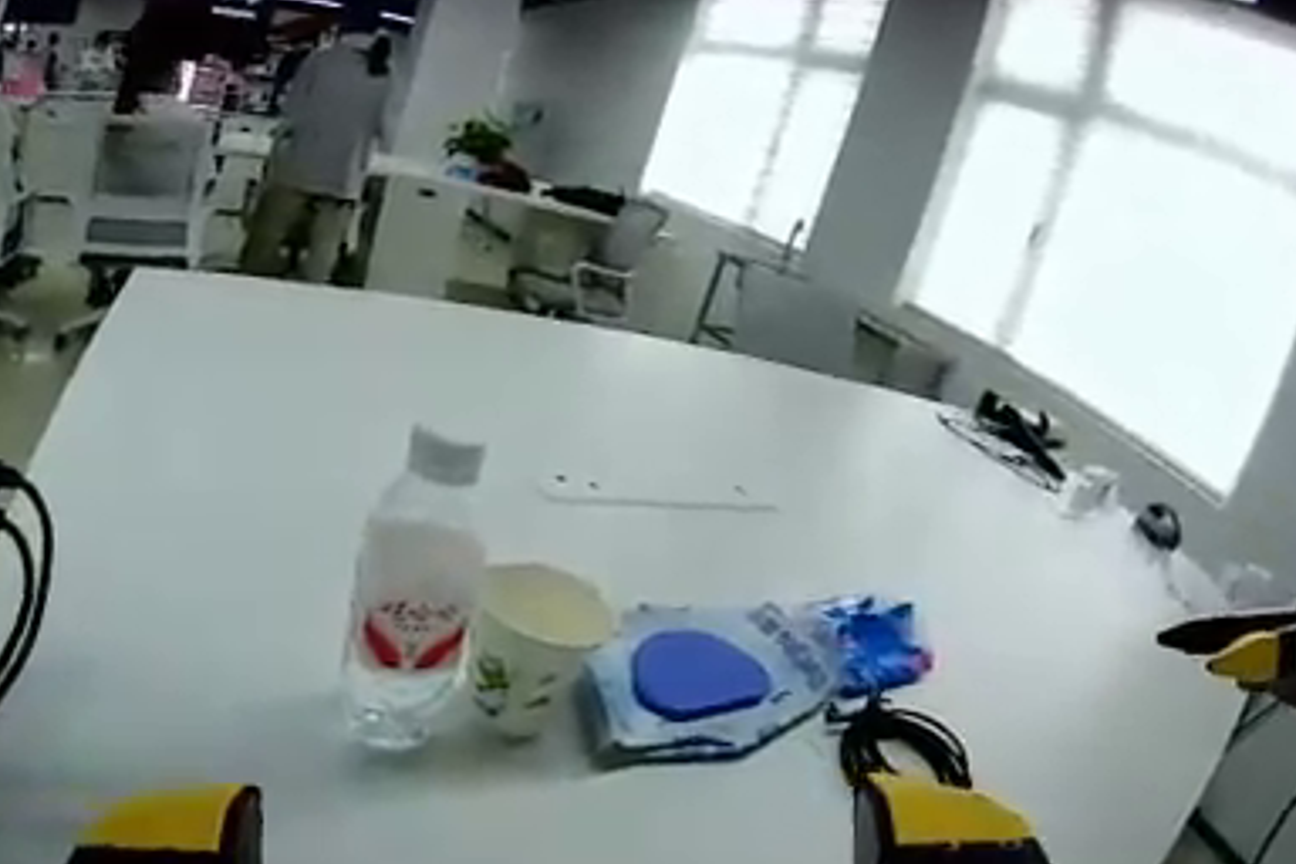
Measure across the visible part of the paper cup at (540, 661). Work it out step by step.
True size ≈ 9.4 cm
Endpoints: (531, 736), (552, 568)
Apparent size = √((552 - 531)² + (736 - 568)²) = 169 px
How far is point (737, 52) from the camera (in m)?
3.906
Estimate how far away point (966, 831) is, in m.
0.082
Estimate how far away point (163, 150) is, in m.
2.054
